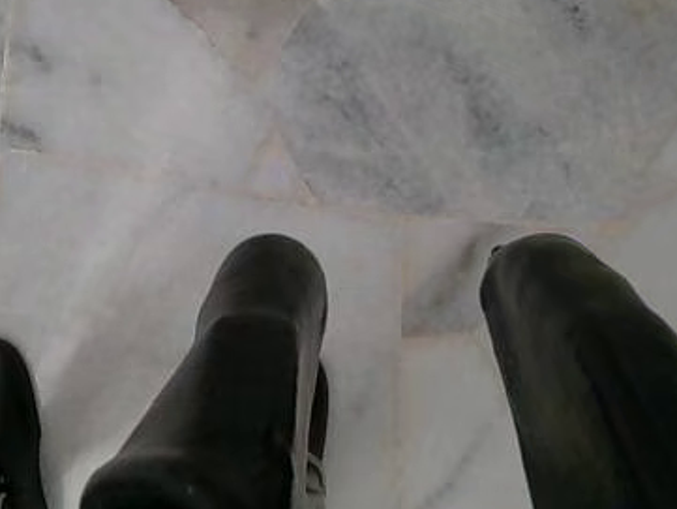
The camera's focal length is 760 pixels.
Point (529, 442) or point (21, 166): which one is nearer the camera? Tell me briefly.
=> Point (529, 442).
distance camera point (437, 481)
Use cm. Tell me briefly.
=> The camera is 64.9 cm from point (437, 481).
Say the depth of point (141, 207). Use cm. Tell me briefly.
=> Somewhere near 64.9 cm.
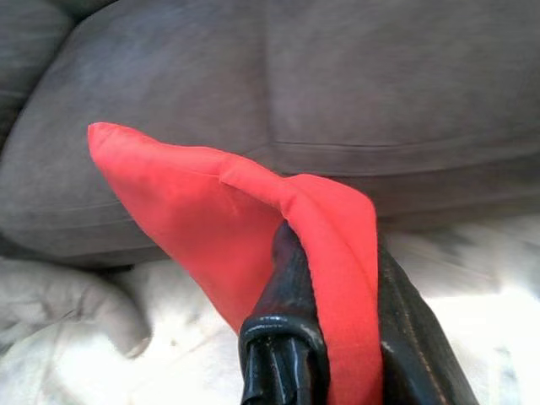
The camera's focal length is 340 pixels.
Point (133, 118) or point (273, 283): which one is nearer the camera? Tell me briefly.
=> Point (273, 283).
distance camera point (116, 108)
Use cm. Tell me briefly.
=> The camera is 50.1 cm from point (116, 108).
Say the depth of point (419, 182). Use cm. Tell me briefly.
=> Somewhere near 43.2 cm.
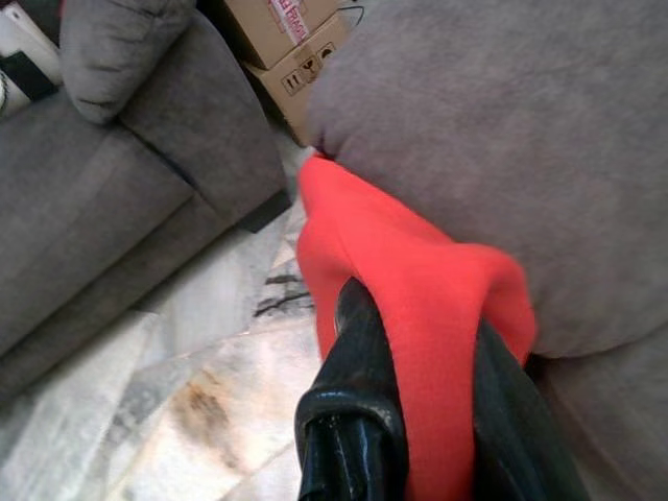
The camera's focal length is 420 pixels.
Point (390, 446) or point (104, 162): which one is nearer the camera? Tell me briefly.
=> Point (390, 446).
distance camera point (61, 404)
Use cm. Tell me briefly.
=> The camera is 104.4 cm from point (61, 404).
Say the depth of point (508, 142). Use cm. Tell me briefly.
=> Somewhere near 21.1 cm.
